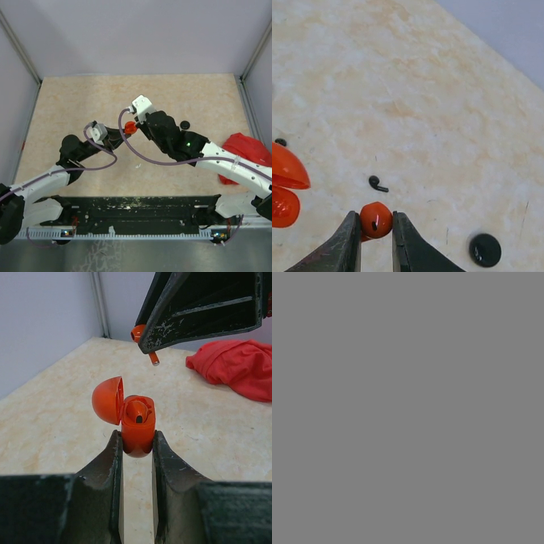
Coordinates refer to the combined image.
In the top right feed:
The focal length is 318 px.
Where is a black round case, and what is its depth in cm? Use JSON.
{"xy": [483, 249], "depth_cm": 45.2}
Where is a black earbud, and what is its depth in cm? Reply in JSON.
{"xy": [374, 184], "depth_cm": 44.1}
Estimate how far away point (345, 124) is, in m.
0.46
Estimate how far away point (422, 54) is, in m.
0.55
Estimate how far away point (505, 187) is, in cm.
51.9
